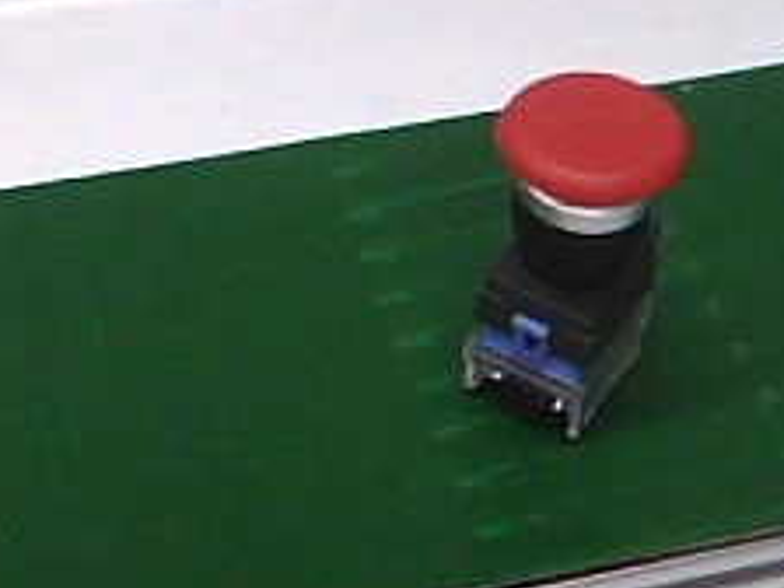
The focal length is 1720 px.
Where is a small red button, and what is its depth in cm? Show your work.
Location: (596, 141)
Edges: (495, 140), (691, 140)
Size in pixels = 691 - 495 = 196 px
Real size: about 3.9 cm
Distance from the camera = focal length * real size / size in pixels = 1720 * 3.9 / 196 = 34.2 cm
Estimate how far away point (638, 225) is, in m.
0.35
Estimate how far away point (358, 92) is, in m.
0.58
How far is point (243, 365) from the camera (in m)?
0.41
